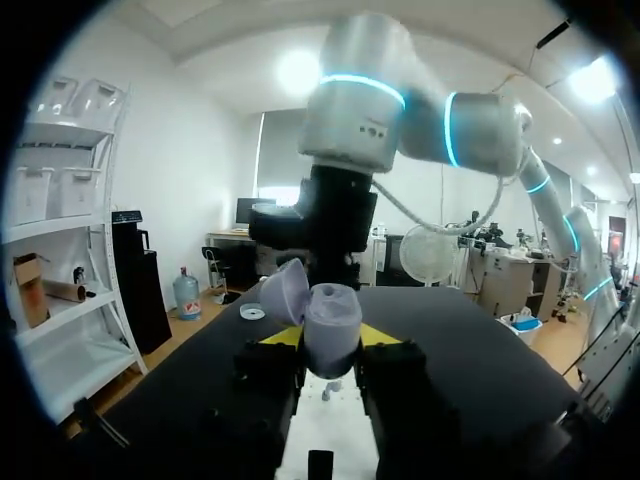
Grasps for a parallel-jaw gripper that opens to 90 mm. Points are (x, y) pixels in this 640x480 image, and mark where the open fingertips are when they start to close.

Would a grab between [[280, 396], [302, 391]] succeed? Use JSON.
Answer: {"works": false, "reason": "misses"}

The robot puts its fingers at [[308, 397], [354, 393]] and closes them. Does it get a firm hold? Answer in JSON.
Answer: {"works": true}

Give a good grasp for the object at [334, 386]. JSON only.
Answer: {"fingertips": [[315, 392], [346, 400]]}

